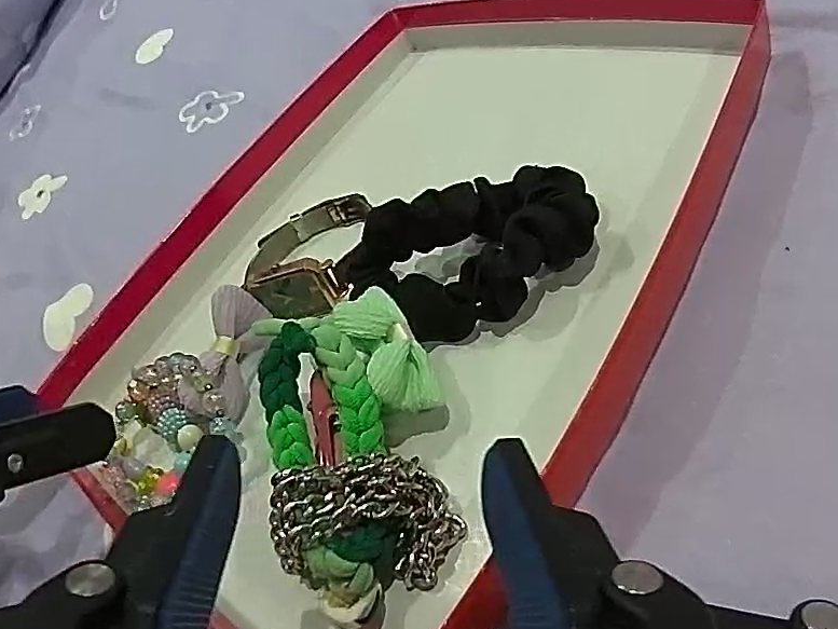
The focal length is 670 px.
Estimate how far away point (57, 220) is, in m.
0.40
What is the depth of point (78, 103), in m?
0.50
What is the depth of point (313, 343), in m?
0.19
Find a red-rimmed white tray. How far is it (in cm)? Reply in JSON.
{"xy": [636, 87], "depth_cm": 25.4}
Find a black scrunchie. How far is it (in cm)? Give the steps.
Pixel: (534, 224)
Endpoints: (352, 292), (598, 220)
Apparent size = √((598 − 352)² + (292 − 220)²) = 256 px
True size ≈ 8.4 cm
Depth = focal length × true size ÷ apparent size = 670 × 8.4 ÷ 256 = 22.0 cm
